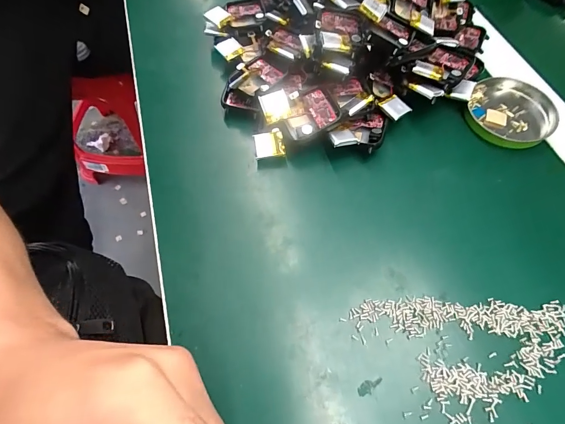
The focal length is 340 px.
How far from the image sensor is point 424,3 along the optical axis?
28.2 cm

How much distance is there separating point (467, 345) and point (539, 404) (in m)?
0.042

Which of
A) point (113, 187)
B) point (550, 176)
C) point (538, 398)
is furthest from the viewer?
point (113, 187)

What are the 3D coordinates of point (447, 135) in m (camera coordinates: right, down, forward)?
(0.128, -0.060, 0.265)

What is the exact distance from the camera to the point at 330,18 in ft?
0.869

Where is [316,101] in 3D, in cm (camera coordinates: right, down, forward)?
(2.5, -8.0, 24.7)

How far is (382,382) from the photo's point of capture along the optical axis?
0.190 metres

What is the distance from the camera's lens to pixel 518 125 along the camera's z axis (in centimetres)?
26.6

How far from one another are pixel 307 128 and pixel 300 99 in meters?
0.025

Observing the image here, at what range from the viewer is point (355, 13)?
26.6 centimetres

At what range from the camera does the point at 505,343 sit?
0.645 feet

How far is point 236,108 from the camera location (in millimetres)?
267

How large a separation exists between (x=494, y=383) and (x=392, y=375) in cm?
5.4

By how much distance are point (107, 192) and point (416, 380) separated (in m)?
1.070

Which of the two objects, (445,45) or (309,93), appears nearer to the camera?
(309,93)

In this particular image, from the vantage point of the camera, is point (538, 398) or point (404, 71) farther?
point (404, 71)

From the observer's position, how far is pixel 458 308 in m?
0.205

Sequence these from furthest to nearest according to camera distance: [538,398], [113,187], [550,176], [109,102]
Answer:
[113,187] → [109,102] → [550,176] → [538,398]

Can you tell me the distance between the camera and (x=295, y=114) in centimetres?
25.3

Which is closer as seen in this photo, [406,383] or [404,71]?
[406,383]

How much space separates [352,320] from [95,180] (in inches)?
41.77

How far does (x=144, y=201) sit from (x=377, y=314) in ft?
3.133

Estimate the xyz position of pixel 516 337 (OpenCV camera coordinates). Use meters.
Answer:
(0.133, 0.071, 0.197)
